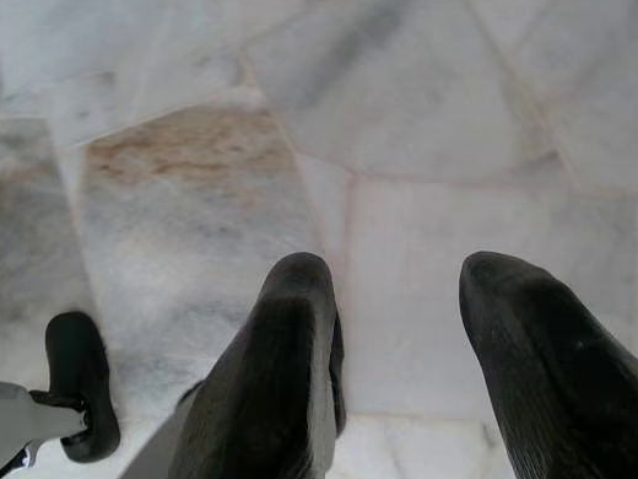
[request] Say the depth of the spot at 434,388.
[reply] Around 64.8cm.
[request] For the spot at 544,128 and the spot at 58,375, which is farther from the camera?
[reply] The spot at 544,128.
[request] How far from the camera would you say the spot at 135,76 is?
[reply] Around 70.2cm.
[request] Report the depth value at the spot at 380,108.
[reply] Around 67.5cm.
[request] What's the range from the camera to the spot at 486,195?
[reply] Around 65.9cm.
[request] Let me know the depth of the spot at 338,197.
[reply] Around 67.0cm.
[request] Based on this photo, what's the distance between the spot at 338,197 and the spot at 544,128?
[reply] Around 29.8cm.
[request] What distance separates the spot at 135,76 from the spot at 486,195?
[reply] Around 51.1cm.
